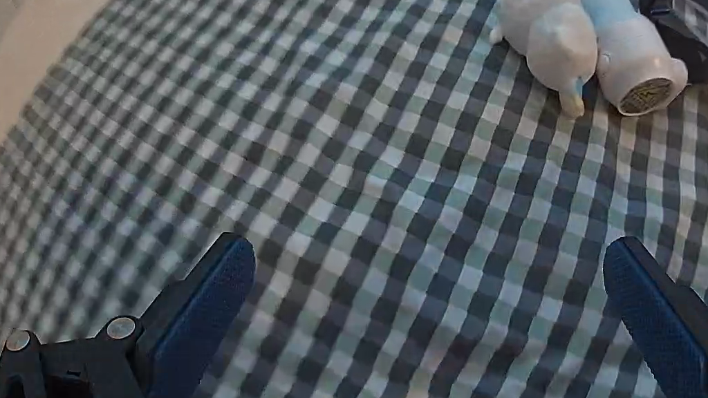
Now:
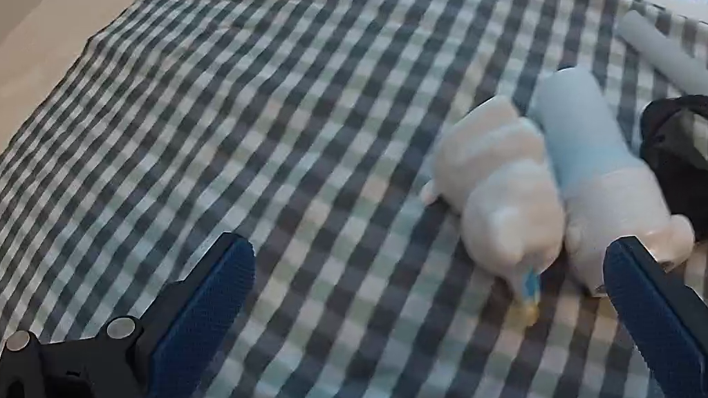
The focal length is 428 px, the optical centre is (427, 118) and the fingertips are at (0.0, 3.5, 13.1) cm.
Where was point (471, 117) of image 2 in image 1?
out of view
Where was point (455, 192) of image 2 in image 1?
[518, 29]
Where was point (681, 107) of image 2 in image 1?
out of view
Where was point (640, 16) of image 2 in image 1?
out of view
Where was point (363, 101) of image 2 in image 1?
out of view
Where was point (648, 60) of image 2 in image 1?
out of view
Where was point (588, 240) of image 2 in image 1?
[613, 66]
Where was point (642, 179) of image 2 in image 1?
[648, 27]
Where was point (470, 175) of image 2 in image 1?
[530, 13]
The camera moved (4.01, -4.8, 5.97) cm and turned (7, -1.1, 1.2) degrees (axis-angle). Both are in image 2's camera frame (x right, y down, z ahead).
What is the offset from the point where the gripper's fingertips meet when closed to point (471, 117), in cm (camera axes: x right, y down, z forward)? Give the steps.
Same point in image 1: out of view, so can't triangulate
Depth by eye ≈ 15.7 cm
Right of the camera = (x - centre x) * depth / focal length = (471 - 427) * 15.7 / 428 = 1.6 cm
Down from the camera = (y - centre y) * depth / focal length = (117 - 118) * 15.7 / 428 = 0.0 cm
From the fingertips = (right, down, depth) - fingertips = (1.6, 0.0, 15.7) - (0.0, 3.5, 13.1) = (1.6, -3.5, 2.6) cm
Between the fingers? no
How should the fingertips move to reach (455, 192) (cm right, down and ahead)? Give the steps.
Same point in image 1: (518, 29)
Lens distortion: small
Without the rotation = (518, 29) rotated by (-7, 1.1, -1.2) degrees = (524, 80)
Shift in y = 80 - 192 = -112 px
Pixels from centre = 80 - 118 = -38 px
Depth = (focal length * move down - pixels from centre * move ahead) / shift = (428 * (-4.8) - (-38) * 5.97) / (-112) = (-2054.4 - (-226.86)) / (-112) = -1827.54 / (-112) = 16.3 cm
Right of the camera = (x - centre x) * depth / focal length = (455 - 427) * 16.3 / 428 = 1.1 cm
Down from the camera = (y - centre y) * depth / focal length = (192 - 118) * 16.3 / 428 = 2.8 cm
From the fingertips = (right, down, depth) - fingertips = (1.1, 2.8, 16.3) - (0.0, 3.5, 13.1) = (1.1, -0.7, 3.2) cm
Between the fingers? no
